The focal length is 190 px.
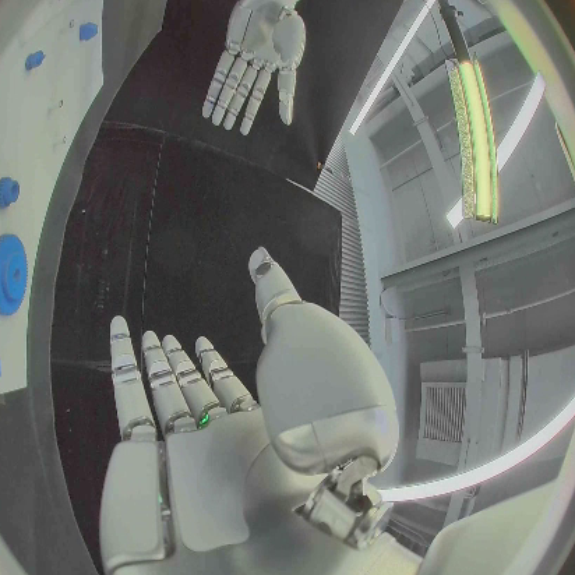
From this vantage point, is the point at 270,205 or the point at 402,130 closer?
the point at 270,205

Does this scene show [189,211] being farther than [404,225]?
No

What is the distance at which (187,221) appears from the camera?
67.6 cm

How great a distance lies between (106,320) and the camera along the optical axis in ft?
1.567

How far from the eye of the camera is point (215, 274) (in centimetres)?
73.6

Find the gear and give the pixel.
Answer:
[6, 272]

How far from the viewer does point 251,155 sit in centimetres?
84.5

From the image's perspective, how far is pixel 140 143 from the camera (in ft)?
1.837

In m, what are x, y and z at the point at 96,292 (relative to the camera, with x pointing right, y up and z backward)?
(-0.697, -0.006, -0.464)

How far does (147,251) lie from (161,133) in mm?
459

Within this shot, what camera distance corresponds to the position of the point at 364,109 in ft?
5.662

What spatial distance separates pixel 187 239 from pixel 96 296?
0.409 m

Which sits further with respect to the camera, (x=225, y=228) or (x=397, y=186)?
(x=397, y=186)

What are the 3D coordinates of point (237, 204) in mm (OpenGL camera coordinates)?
(-220, 306, -806)

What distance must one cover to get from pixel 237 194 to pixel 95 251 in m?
0.644

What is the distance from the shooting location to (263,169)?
2.967 ft

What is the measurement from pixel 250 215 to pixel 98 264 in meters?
0.674

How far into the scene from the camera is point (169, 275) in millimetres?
634
